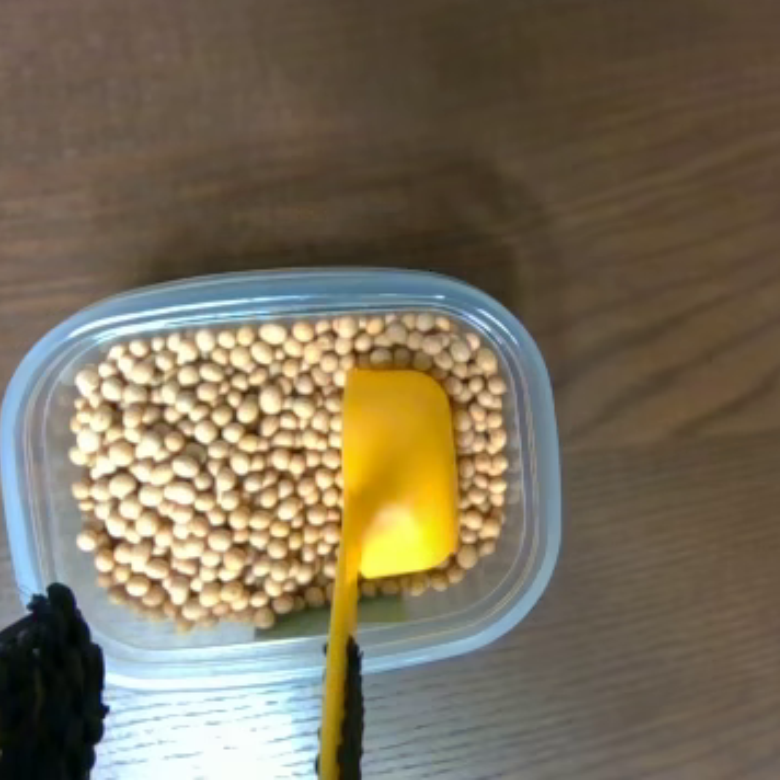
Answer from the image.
Operator: Let me know the depth of the scoop.
A) 8.3 inches
B) 3.4 inches
C) 5.3 inches
Robot: A)
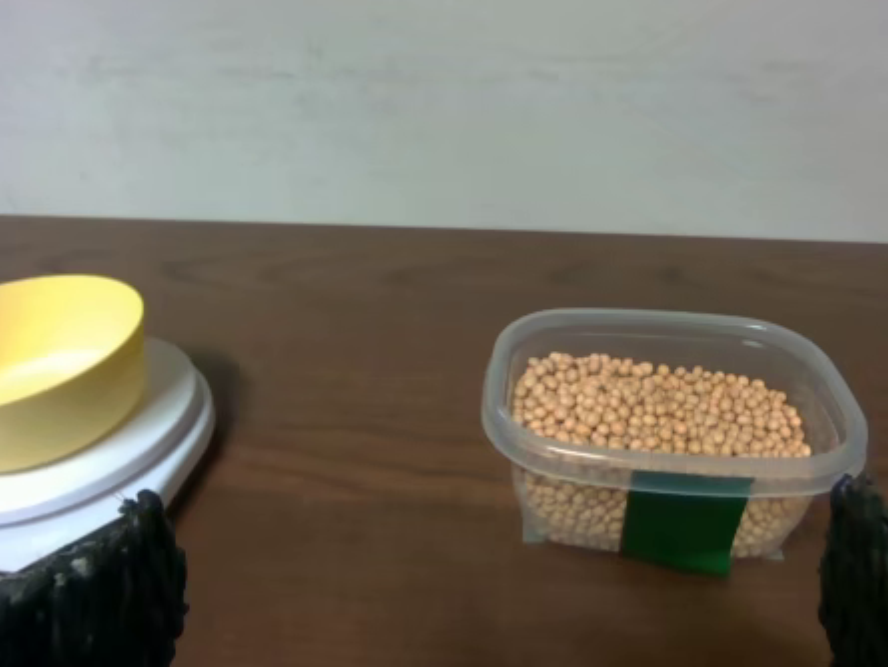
Operator: Let me know the depth of the green label.
A) 23.1 inches
B) 10.6 inches
C) 4.9 inches
D) 2.3 inches
Robot: B)
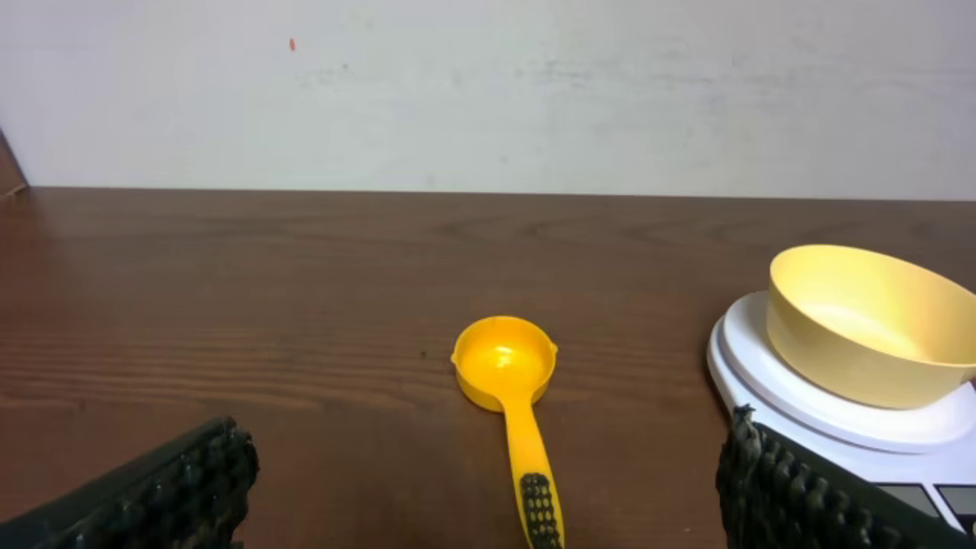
Operator: Let me know the depth of the pale yellow bowl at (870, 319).
A) 18.3 inches
B) 12.9 inches
Robot: B)
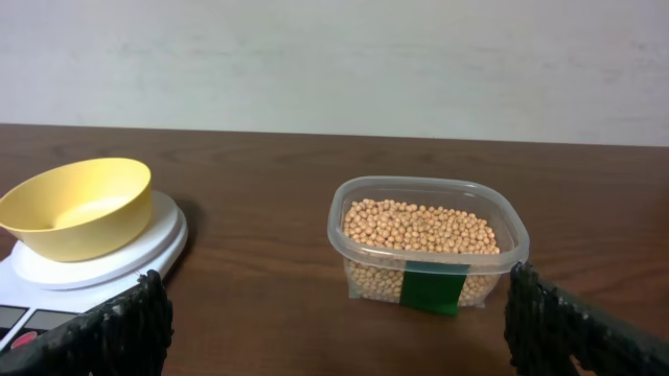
Operator: Let me know the depth of the green label.
A) 10.6 inches
B) 19.8 inches
Robot: A)
